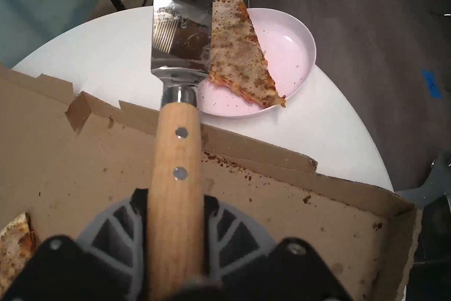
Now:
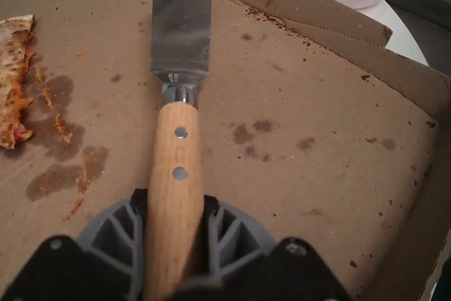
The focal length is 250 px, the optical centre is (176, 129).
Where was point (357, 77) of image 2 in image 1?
[299, 202]
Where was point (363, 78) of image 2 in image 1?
[305, 201]
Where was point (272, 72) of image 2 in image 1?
hidden
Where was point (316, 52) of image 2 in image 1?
[259, 185]
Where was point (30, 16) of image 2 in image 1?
[23, 216]
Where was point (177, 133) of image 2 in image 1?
moved
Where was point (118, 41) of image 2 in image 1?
hidden
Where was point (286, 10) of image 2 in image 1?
[221, 149]
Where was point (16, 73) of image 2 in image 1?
hidden
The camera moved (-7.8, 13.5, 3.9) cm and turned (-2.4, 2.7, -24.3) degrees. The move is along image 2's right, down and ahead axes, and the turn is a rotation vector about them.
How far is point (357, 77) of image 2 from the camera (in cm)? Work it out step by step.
In image 1: (299, 202)
Lens distortion: too large to triangulate
Depth by eye ≈ 18.5 cm
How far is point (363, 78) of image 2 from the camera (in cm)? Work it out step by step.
In image 1: (305, 201)
Lens distortion: too large to triangulate
Depth by eye ≈ 18.4 cm
